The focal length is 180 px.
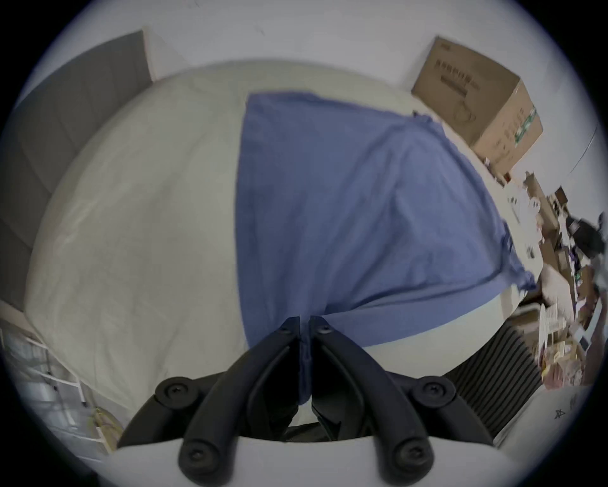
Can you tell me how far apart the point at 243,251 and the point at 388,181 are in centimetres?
23.1

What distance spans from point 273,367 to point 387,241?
0.636 ft

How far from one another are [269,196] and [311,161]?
89mm

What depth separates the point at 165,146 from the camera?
0.743 ft

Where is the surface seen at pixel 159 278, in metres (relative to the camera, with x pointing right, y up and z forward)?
(-0.151, -0.036, 0.146)

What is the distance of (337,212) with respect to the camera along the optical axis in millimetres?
212

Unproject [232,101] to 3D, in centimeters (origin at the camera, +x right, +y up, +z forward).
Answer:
(-16.9, 33.3, 31.3)

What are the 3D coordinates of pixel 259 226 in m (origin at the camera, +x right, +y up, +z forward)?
(-0.048, 0.020, 0.192)

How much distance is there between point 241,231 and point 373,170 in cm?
21.6

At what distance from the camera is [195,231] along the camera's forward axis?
0.574 feet

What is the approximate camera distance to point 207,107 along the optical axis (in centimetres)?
29.6

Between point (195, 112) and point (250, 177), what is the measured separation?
10.98 inches

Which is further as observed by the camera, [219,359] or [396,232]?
[396,232]

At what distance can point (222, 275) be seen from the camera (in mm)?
162

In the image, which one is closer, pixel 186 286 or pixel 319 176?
pixel 186 286

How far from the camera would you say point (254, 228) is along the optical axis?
18.9 cm

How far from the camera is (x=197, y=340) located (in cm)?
13.1

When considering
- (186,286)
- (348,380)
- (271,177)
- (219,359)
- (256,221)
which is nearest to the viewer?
(348,380)

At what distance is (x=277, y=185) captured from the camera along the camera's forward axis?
21.9 centimetres

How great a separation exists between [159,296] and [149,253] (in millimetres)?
53

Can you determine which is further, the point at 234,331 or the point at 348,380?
the point at 234,331

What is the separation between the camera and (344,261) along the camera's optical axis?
188mm

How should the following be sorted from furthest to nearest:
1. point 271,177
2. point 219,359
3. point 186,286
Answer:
1. point 271,177
2. point 186,286
3. point 219,359
